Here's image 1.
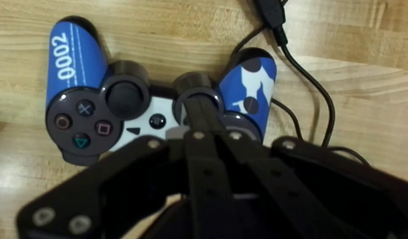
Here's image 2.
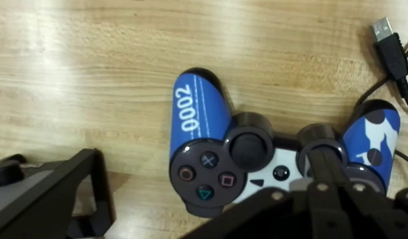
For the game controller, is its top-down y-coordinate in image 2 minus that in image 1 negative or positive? positive
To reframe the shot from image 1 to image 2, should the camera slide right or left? left
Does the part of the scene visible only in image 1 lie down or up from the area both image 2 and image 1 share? down
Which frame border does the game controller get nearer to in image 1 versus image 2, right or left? left
